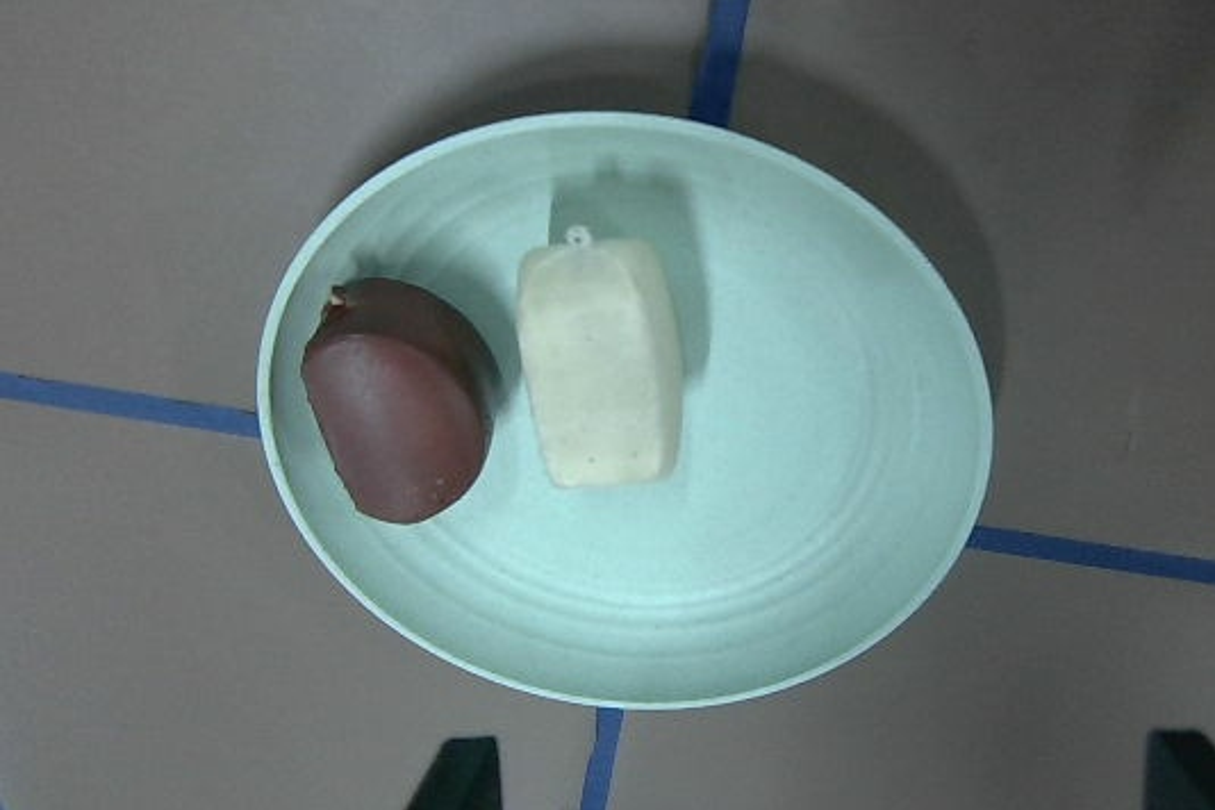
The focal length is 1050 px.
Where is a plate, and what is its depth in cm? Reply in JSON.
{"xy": [811, 515], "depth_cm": 32.5}
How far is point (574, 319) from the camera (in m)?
0.249
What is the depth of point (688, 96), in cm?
26.2
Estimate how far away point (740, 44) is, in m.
0.255
